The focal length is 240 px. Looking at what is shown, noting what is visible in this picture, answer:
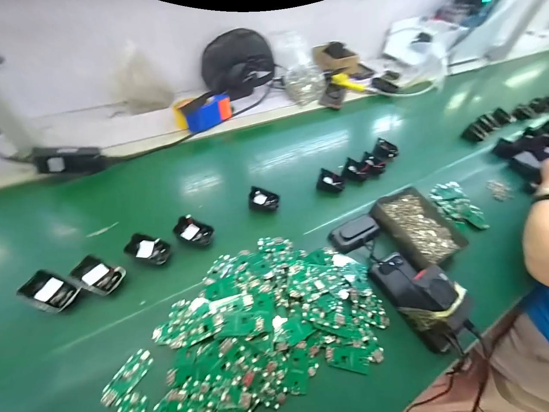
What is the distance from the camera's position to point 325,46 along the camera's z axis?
974 millimetres

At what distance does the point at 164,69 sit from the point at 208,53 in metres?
0.246

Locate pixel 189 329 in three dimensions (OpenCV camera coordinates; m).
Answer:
(-0.122, 0.178, 0.350)

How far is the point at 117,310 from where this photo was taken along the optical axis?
407mm

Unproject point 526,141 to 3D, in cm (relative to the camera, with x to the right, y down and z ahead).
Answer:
(76.5, -19.5, 73.5)

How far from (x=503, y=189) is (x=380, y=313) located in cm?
53.5

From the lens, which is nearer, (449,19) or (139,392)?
(139,392)

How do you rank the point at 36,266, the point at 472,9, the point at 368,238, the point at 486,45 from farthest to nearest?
the point at 486,45, the point at 472,9, the point at 36,266, the point at 368,238

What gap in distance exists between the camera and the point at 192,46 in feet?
3.198

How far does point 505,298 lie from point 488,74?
1.397 metres

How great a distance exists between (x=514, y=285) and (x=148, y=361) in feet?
2.238

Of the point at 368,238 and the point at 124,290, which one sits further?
the point at 368,238

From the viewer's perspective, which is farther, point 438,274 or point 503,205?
point 503,205

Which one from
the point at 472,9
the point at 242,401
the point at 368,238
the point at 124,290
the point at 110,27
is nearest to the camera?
the point at 242,401

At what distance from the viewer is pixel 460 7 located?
109.6 centimetres

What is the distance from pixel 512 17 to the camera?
111.3cm

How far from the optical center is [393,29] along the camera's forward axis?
3.997 ft

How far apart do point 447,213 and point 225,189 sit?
2.611 feet

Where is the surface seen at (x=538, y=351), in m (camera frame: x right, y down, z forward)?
(0.542, 0.298, 0.497)

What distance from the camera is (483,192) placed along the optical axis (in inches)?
25.62

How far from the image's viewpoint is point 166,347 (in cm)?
35.0

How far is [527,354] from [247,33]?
109.2cm

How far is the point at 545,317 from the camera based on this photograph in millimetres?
486
